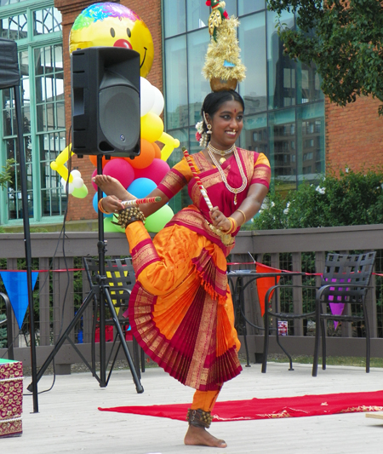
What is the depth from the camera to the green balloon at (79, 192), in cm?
1222.7
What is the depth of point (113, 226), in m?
11.008
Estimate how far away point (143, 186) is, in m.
10.359
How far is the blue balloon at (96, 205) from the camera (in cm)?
1096.1
